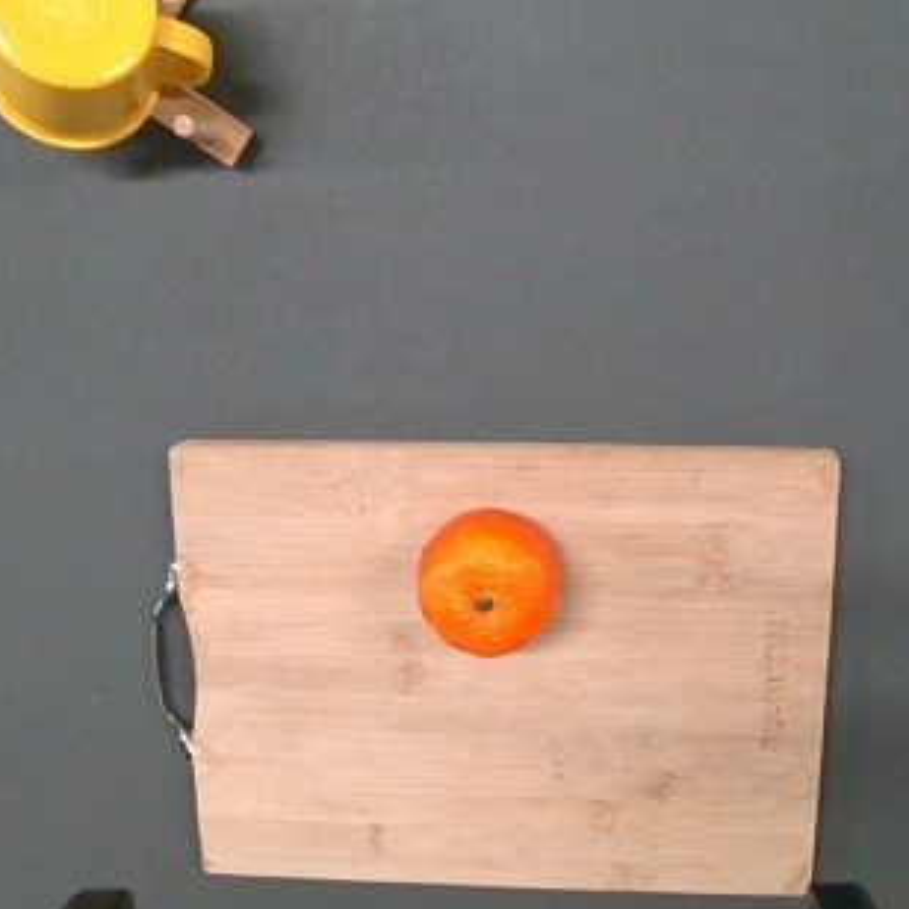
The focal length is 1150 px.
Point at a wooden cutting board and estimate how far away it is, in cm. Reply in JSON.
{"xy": [627, 754], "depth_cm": 59.1}
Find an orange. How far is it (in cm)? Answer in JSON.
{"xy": [488, 585], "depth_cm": 51.6}
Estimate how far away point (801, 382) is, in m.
0.554
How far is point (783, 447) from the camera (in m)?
0.561
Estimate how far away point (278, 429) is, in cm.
57.5
